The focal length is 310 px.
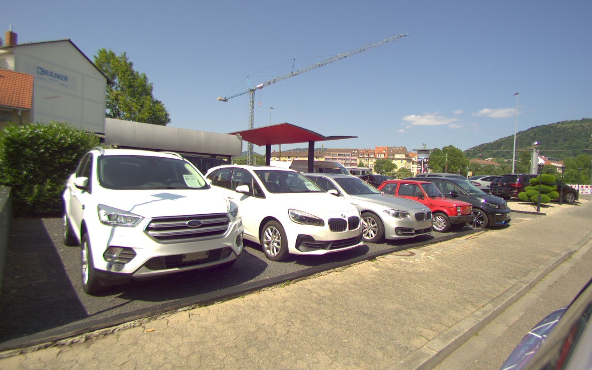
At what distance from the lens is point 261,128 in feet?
67.1

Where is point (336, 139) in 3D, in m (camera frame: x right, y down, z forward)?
(3.55, -3.24, 24.37)

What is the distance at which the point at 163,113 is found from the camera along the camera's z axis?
4400 centimetres

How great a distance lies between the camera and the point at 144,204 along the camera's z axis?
3.25 metres

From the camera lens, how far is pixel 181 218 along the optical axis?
3.29 metres

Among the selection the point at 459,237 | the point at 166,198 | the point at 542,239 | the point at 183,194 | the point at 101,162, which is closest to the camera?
the point at 166,198

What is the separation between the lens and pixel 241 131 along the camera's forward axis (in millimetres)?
22323

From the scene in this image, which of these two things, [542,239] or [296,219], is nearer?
[296,219]

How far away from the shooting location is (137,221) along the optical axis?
123 inches

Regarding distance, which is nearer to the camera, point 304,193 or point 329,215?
point 329,215

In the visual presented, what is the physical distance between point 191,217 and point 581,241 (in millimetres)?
9879

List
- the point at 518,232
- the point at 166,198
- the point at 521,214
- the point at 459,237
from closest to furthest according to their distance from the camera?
1. the point at 166,198
2. the point at 459,237
3. the point at 518,232
4. the point at 521,214

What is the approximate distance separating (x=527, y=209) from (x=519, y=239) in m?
8.73

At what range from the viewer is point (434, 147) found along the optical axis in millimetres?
33425

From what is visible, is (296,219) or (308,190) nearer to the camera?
(296,219)

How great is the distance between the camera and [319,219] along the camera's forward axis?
4.75 m

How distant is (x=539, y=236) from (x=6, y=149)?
13.8 meters

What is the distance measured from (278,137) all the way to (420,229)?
17.1 m

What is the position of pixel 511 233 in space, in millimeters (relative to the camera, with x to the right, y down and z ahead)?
(6359, 1443, 8862)

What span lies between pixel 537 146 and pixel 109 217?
34.2 meters

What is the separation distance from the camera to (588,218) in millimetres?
12811

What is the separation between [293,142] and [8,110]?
17.7m

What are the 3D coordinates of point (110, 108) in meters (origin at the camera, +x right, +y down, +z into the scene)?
(-26.96, -10.47, 45.46)
